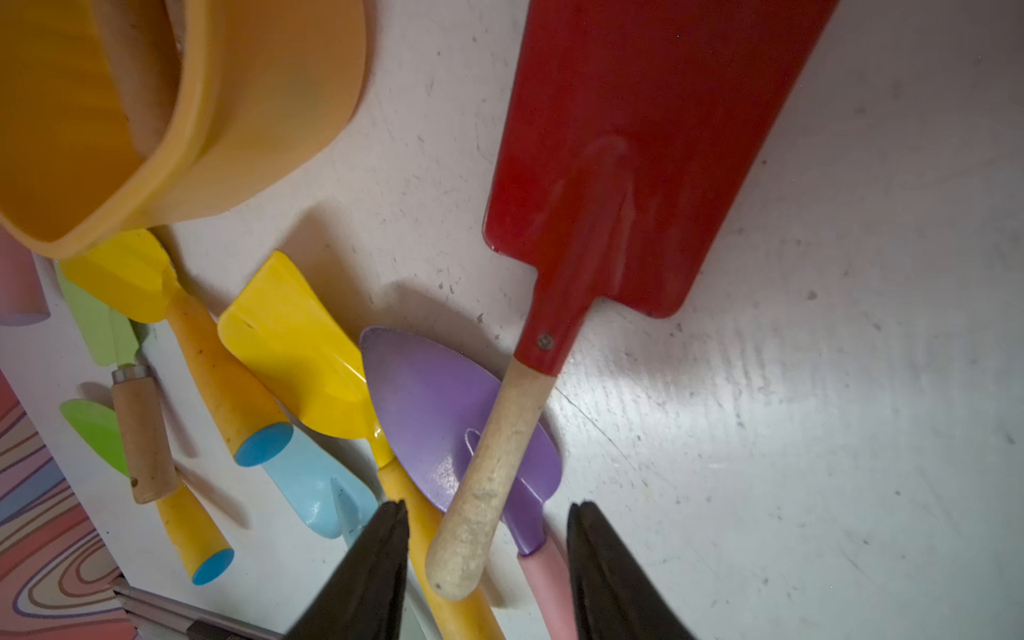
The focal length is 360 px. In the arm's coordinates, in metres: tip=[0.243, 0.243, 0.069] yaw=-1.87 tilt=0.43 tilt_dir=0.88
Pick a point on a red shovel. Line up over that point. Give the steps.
Red shovel: pixel (652, 87)
Going straight down, the gripper lands at: (553, 413)
Error right in the picture ~ 0.024 m
Error up in the picture ~ 0.104 m
Picture right, in the arm's axes = (cos(yaw), sin(yaw)) = (cos(-1.87), sin(-1.87)) = (-0.295, -0.956)
Picture up, in the arm's axes = (-sin(yaw), cos(yaw)) = (0.956, -0.295)
Move = error right * picture right + error up * picture up = 0.024 * (-0.295, -0.956) + 0.104 * (0.956, -0.295) = (0.092, -0.054) m
Target = tip + move = (0.243, 0.243) + (0.092, -0.054) = (0.335, 0.189) m
Distance to move = sqrt(0.092**2 + (-0.054)**2) = 0.107 m
Already lined up (within 0.02 m)? 0.107 >= 0.02, so no
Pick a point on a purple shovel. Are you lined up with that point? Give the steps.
Purple shovel: pixel (432, 390)
Going straight down, the gripper lands at: (553, 413)
Error right in the picture ~ -0.047 m
Error up in the picture ~ 0.006 m
Picture right, in the arm's axes = (cos(yaw), sin(yaw)) = (cos(-1.87), sin(-1.87)) = (-0.295, -0.956)
Picture up, in the arm's axes = (-sin(yaw), cos(yaw)) = (0.956, -0.295)
Move = error right * picture right + error up * picture up = -0.047 * (-0.295, -0.956) + 0.006 * (0.956, -0.295) = (0.020, 0.043) m
Target = tip + move = (0.243, 0.243) + (0.020, 0.043) = (0.263, 0.286) m
Distance to move = sqrt(0.020**2 + 0.043**2) = 0.047 m
Lined up (within 0.02 m)? 0.047 >= 0.02, so no
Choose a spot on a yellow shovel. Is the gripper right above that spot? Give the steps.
Yellow shovel: pixel (279, 329)
Going straight down, the gripper lands at: (553, 413)
Error right in the picture ~ -0.129 m
Error up in the picture ~ 0.021 m
Picture right, in the arm's axes = (cos(yaw), sin(yaw)) = (cos(-1.87), sin(-1.87)) = (-0.295, -0.956)
Picture up, in the arm's axes = (-sin(yaw), cos(yaw)) = (0.956, -0.295)
Move = error right * picture right + error up * picture up = -0.129 * (-0.295, -0.956) + 0.021 * (0.956, -0.295) = (0.058, 0.117) m
Target = tip + move = (0.243, 0.243) + (0.058, 0.117) = (0.301, 0.360) m
Distance to move = sqrt(0.058**2 + 0.117**2) = 0.131 m
Lined up (within 0.02 m)? 0.131 >= 0.02, so no
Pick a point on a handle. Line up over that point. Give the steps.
Handle: pixel (254, 425)
Going straight down, the gripper lands at: (553, 413)
Error right in the picture ~ -0.124 m
Error up in the picture ~ -0.014 m
Picture right, in the arm's axes = (cos(yaw), sin(yaw)) = (cos(-1.87), sin(-1.87)) = (-0.295, -0.956)
Picture up, in the arm's axes = (-sin(yaw), cos(yaw)) = (0.956, -0.295)
Move = error right * picture right + error up * picture up = -0.124 * (-0.295, -0.956) + (-0.014) * (0.956, -0.295) = (0.023, 0.123) m
Target = tip + move = (0.243, 0.243) + (0.023, 0.123) = (0.266, 0.366) m
Distance to move = sqrt(0.023**2 + 0.123**2) = 0.125 m
Already lined up (within 0.02 m)? 0.125 >= 0.02, so no
